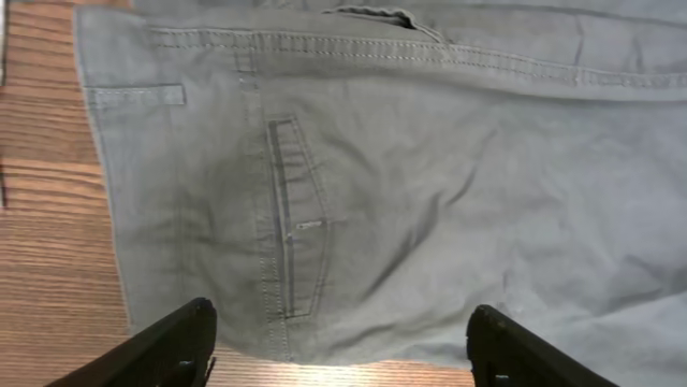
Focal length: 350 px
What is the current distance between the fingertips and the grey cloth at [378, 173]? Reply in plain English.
The grey cloth at [378, 173] is located 161 mm from the end effector's fingertips.
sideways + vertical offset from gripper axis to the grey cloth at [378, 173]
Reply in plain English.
To center the grey cloth at [378, 173] on the tool axis, the gripper moves 23 mm right and 23 mm down.
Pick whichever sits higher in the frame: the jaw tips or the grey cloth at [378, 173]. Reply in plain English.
In the frame, the grey cloth at [378, 173] appears higher than the jaw tips.
